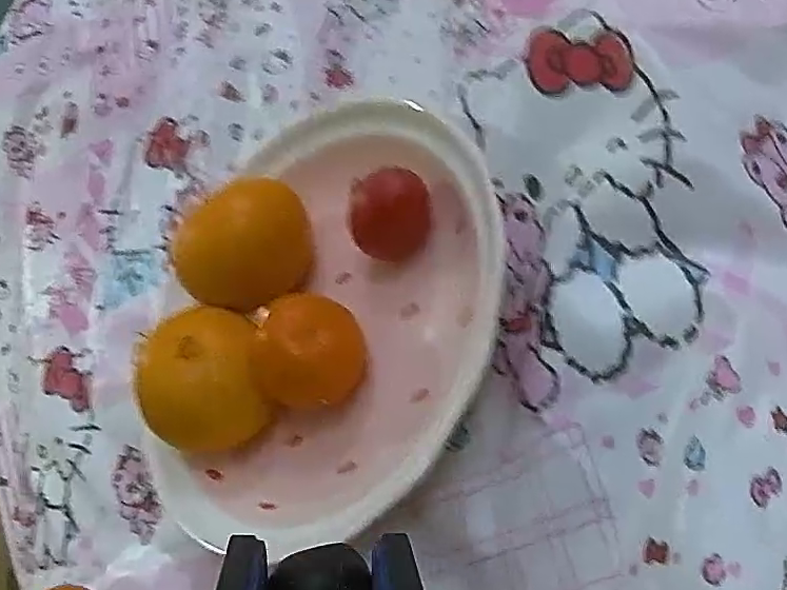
Which is nearer the right edge of the frame, the tomato @ (388, 201) or the small orange @ (241, 249)?
=> the tomato
To centre the small orange @ (241, 249), which direction would be productive to pan, right or left?
=> left
